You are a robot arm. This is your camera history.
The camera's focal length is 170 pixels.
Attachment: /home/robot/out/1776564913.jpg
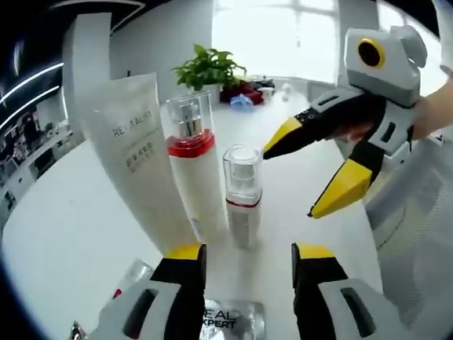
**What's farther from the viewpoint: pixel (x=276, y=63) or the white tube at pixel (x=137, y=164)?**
pixel (x=276, y=63)

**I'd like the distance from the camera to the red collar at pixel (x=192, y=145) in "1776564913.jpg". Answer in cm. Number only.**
13.0

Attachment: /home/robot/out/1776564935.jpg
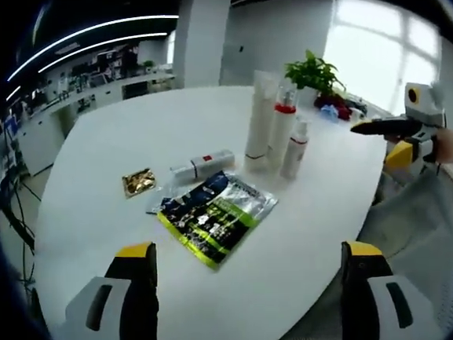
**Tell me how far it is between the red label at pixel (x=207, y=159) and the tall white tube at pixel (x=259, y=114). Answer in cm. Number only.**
12.0

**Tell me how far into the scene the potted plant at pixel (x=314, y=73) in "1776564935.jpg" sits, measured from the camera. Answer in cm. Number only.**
81.7

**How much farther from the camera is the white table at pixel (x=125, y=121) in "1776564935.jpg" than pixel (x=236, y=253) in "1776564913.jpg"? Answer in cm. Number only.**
34.4

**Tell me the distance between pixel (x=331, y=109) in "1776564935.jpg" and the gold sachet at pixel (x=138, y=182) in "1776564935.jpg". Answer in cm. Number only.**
90.9

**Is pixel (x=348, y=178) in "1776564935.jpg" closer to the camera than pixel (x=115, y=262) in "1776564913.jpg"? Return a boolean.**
False

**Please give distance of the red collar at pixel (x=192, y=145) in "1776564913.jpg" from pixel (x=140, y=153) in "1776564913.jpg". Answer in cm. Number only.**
4.9

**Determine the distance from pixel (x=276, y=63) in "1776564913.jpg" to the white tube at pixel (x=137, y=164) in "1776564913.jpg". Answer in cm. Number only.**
222.1

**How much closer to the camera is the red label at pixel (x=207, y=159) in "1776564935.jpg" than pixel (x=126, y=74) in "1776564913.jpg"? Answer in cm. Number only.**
196.5

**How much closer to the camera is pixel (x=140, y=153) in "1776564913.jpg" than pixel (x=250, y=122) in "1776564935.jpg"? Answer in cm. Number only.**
18.0

